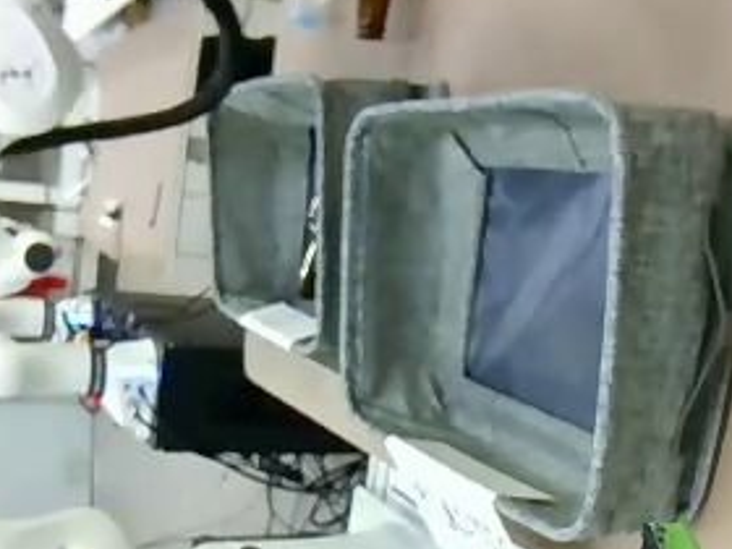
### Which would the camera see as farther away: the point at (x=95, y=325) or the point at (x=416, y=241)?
the point at (x=95, y=325)

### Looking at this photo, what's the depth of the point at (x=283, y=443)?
199.1 cm

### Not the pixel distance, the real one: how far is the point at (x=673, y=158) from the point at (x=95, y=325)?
208.9 cm

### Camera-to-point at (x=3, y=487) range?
499.4 cm

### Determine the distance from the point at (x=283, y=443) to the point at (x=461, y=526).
144.8 cm

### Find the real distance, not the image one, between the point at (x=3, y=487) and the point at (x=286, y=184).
465.0 cm

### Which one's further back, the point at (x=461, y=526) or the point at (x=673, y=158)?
the point at (x=461, y=526)

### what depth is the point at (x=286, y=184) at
97.4 cm

